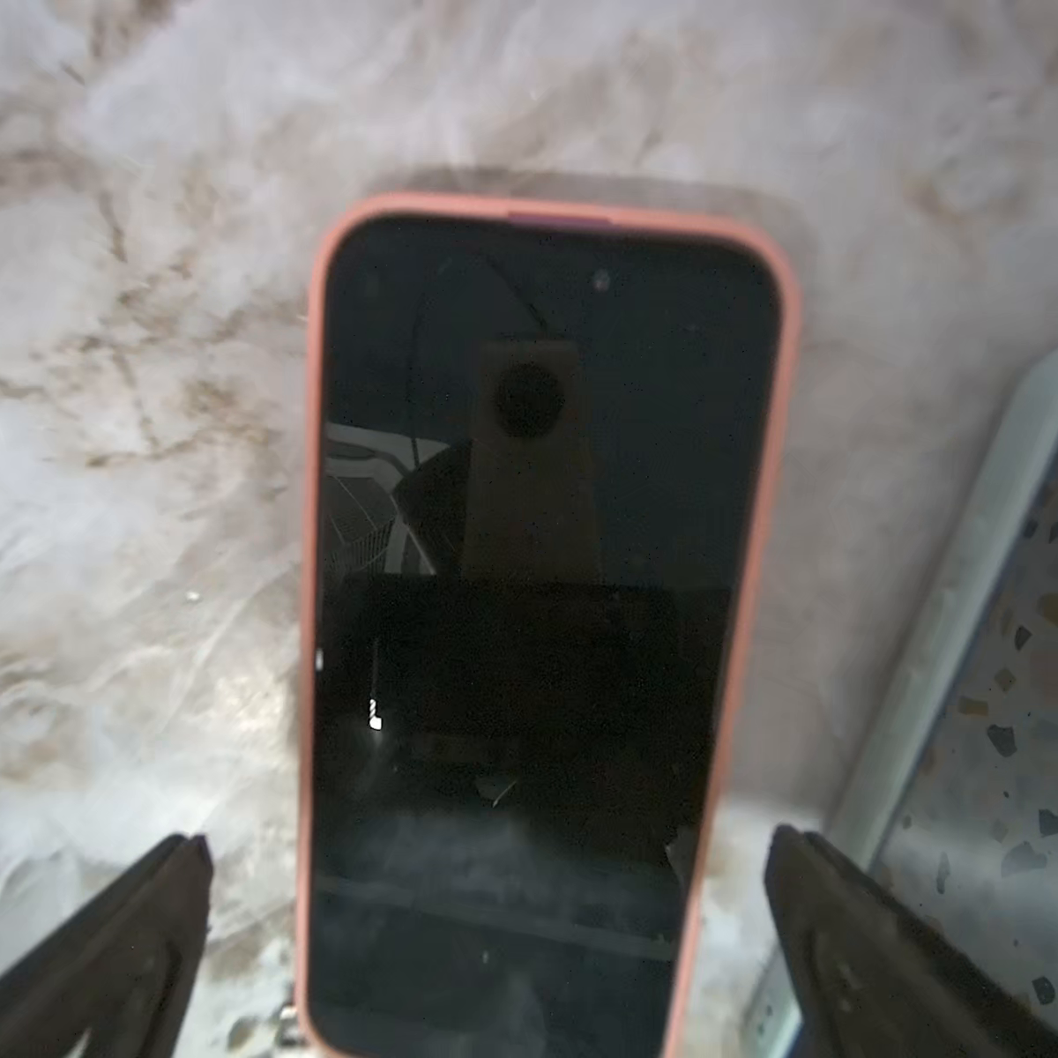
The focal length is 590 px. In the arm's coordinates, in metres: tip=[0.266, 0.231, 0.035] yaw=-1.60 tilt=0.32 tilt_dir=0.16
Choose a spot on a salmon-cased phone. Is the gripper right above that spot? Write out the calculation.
Salmon-cased phone: at (540, 550)
Spot straight below the gripper: (502, 822)
Offset right in the image ≈ 0.006 m
Offset up in the image ≈ 0.046 m
Image right, in the arm's axes = (cos(yaw), sin(yaw)) = (cos(-1.60), sin(-1.60)) = (-0.029, -1.000)
Image up, in the arm's axes = (-sin(yaw), cos(yaw)) = (1.000, -0.029)
Move = offset right × image right + offset up × image up = 0.006 × (-0.029, -1.000) + 0.046 × (1.000, -0.029) = (0.046, -0.007) m
Target = tip + move = (0.266, 0.231) + (0.046, -0.007) = (0.312, 0.224) m
Distance to move = √(0.046² + (-0.007)²) = 0.047 m
Lined up (within 0.02 m)? 0.047 ≥ 0.02, so no
